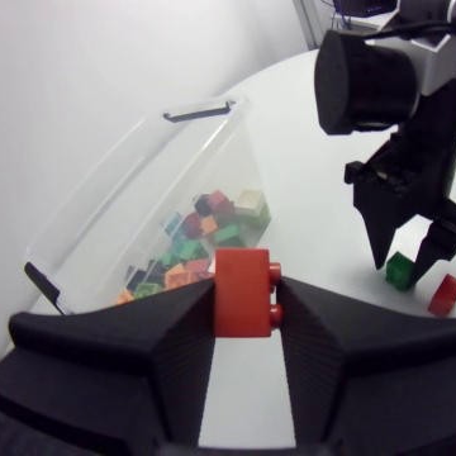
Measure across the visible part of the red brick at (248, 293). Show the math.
Actual size ≈ 3.4 cm
Endpoints: (248, 248), (248, 337)
Size in the image = 337 − 248 = 89 px
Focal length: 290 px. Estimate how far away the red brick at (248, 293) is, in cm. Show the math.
Depth = focal length × actual size ÷ size in the image = 290 × 3.4 ÷ 89 = 11.1 cm
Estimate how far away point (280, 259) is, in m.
0.35
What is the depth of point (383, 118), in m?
0.16
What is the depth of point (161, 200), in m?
0.21
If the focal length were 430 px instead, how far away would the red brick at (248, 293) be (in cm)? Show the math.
Depth = focal length × actual size ÷ size in the image = 430 × 3.4 ÷ 89 = 16.4 cm
